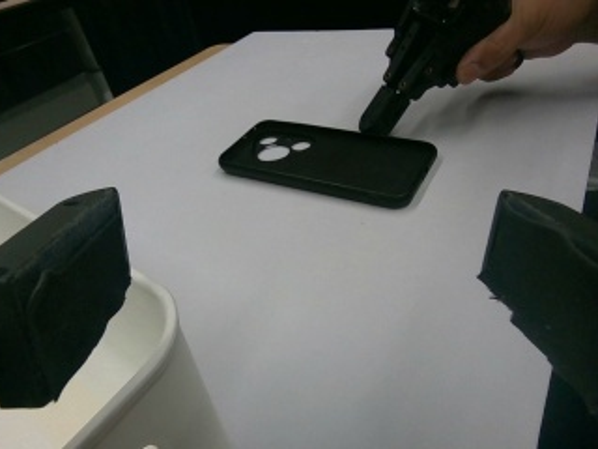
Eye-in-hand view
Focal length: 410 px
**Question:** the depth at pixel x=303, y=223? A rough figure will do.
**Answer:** 11 in

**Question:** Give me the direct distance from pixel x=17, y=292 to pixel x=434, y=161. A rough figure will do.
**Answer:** 12 in

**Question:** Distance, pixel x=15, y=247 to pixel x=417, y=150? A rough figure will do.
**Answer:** 12 in

